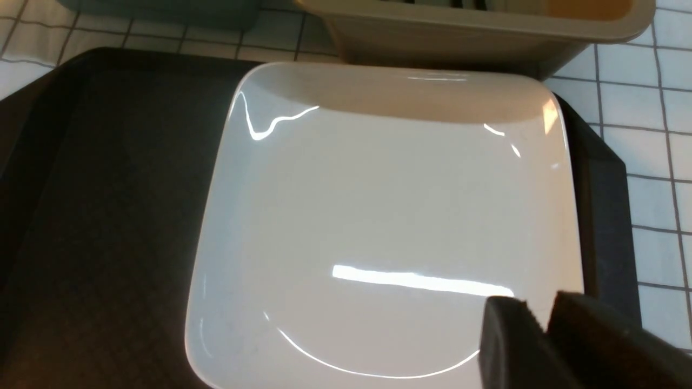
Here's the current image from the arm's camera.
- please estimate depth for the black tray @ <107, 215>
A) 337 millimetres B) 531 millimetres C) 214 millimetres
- A) 337 millimetres
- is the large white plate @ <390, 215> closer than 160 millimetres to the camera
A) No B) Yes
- A) No
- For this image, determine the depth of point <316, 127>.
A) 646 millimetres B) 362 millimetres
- B) 362 millimetres
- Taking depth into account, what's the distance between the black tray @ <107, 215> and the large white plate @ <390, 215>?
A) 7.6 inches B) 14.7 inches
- A) 7.6 inches
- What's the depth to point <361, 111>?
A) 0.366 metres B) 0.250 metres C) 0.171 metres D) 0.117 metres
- A) 0.366 metres
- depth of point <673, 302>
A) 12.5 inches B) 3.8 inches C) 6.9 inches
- A) 12.5 inches
